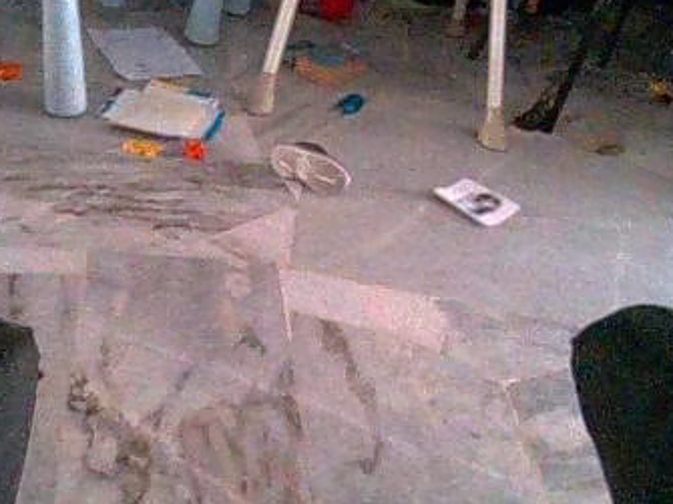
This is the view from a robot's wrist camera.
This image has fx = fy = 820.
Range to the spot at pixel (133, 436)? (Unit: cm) 99.7cm.
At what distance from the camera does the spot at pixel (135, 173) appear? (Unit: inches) 57.6in.
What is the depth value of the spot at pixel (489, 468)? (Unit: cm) 108.7cm.
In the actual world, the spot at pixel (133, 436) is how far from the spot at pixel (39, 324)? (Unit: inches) 9.5in.
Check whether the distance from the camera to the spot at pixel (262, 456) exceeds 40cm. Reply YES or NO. YES.
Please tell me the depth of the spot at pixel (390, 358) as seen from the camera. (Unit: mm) 1217mm.
